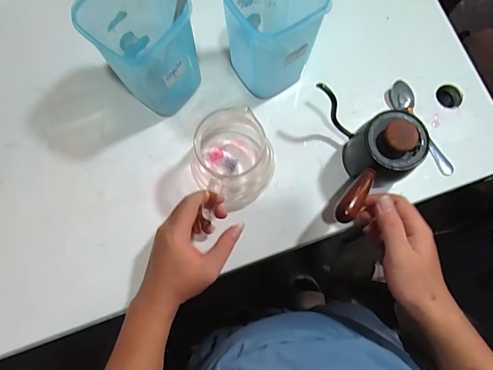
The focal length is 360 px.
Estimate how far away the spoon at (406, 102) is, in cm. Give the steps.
Edge pixels: (394, 82), (444, 175)
True span parallel to the image plane ≈ 13.9 cm
Span in pixels = √((444 − 394)² + (175 − 82)²) = 106 px
Depth = focal length × true span ÷ span in pixels = 360 × 13.9 ÷ 106 = 47.2 cm
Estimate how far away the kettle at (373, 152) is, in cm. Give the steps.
Edge pixels: (336, 98), (336, 219)
True span parallel to the image plane ≈ 14.2 cm
Span in pixels = 219 − 98 = 121 px
Depth = focal length × true span ÷ span in pixels = 360 × 14.2 ÷ 121 = 42.2 cm
